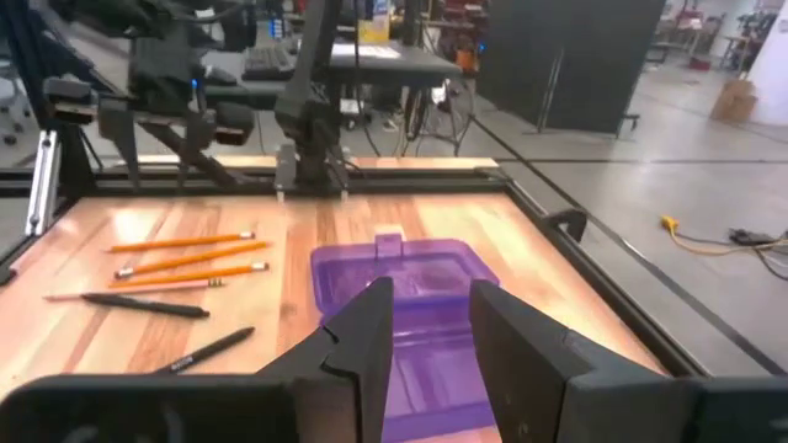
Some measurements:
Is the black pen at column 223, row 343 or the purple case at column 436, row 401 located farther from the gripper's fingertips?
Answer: black pen
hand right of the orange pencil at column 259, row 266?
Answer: Yep.
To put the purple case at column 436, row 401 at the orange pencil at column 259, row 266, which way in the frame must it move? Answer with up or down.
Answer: up
